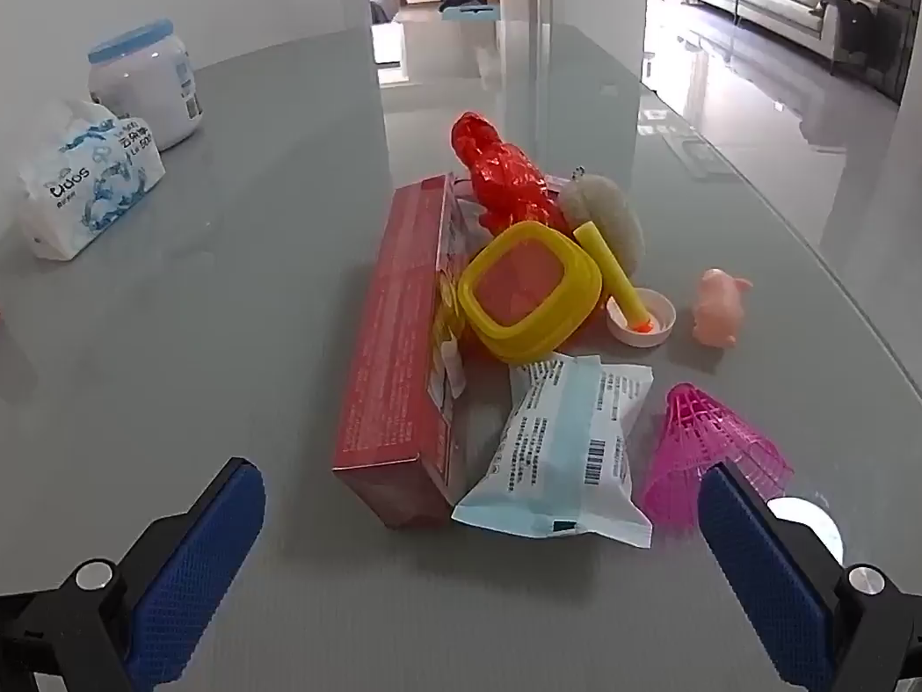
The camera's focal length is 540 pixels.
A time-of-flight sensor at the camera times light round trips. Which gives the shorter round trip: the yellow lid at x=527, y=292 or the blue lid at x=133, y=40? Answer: the yellow lid
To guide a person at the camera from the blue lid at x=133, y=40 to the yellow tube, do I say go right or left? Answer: right
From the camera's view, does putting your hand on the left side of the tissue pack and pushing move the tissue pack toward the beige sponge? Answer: yes
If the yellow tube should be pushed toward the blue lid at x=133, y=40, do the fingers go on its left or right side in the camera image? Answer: right
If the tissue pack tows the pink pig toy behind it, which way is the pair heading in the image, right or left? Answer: left
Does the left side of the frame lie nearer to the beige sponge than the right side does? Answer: no
